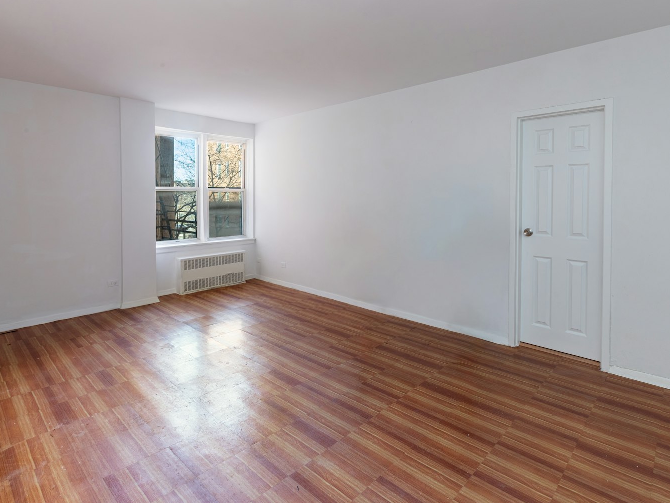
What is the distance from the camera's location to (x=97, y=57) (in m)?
3.26

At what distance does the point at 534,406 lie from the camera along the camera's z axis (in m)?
2.67

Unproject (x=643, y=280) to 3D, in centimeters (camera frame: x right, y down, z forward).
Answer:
(243, 23, 301)

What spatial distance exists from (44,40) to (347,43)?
243 cm

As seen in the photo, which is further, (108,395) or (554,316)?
(554,316)

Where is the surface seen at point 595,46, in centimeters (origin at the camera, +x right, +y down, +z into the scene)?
(212, -168, 308)

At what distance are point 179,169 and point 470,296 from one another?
15.0 feet

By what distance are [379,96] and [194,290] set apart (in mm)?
3841

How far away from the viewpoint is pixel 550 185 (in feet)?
11.5

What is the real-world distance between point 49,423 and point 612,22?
4.74 meters

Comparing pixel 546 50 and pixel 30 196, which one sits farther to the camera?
pixel 30 196

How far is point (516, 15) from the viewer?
2.61 meters

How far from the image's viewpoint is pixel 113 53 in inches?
124

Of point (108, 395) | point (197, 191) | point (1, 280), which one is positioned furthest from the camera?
point (197, 191)

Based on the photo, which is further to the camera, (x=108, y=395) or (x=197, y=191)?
(x=197, y=191)

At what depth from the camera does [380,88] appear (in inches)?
169

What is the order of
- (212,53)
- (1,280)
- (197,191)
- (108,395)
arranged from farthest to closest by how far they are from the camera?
(197,191), (1,280), (212,53), (108,395)

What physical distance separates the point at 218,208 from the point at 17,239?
274 cm

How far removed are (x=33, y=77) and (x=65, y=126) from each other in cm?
58

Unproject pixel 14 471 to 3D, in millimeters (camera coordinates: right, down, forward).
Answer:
(-1693, 1156, 1925)

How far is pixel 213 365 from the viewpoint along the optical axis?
126 inches

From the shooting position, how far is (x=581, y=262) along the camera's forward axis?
3378mm

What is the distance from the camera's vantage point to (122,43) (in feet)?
9.71
